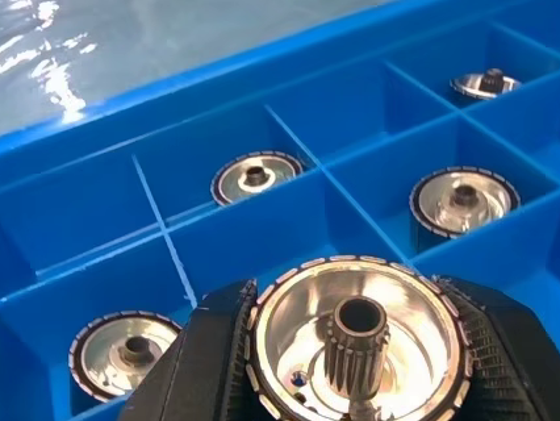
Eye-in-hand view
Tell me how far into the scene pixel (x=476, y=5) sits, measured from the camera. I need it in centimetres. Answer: In this image, the depth of pixel (x=476, y=5) is roughly 22.5cm.
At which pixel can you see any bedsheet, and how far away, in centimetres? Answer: I don't see the bedsheet anywhere in the frame.
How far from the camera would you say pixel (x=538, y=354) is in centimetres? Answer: Pixel (x=538, y=354) lies at roughly 7.0cm from the camera.
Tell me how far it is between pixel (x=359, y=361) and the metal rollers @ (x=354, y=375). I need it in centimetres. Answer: The distance of pixel (x=359, y=361) from the metal rollers @ (x=354, y=375) is about 0.3cm.
